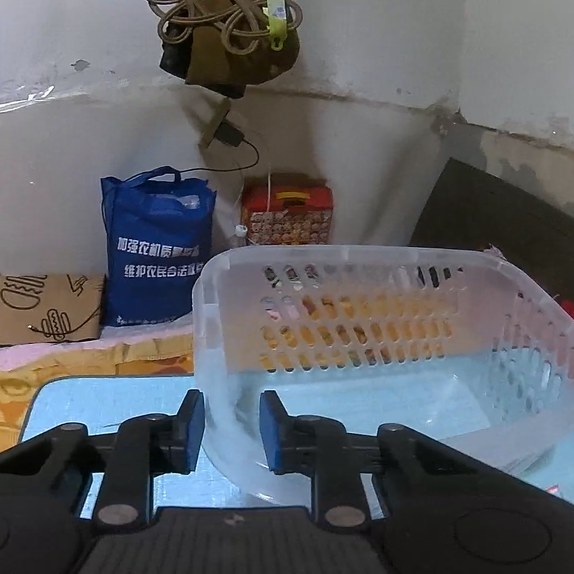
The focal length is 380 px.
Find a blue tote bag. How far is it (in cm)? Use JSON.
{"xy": [157, 223], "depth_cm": 83.1}
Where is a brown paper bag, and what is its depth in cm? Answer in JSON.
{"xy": [28, 309], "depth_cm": 88.7}
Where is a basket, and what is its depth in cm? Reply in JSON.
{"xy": [446, 344], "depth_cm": 32.5}
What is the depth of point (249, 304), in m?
0.29
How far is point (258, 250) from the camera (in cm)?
28.0
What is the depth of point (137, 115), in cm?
80.8
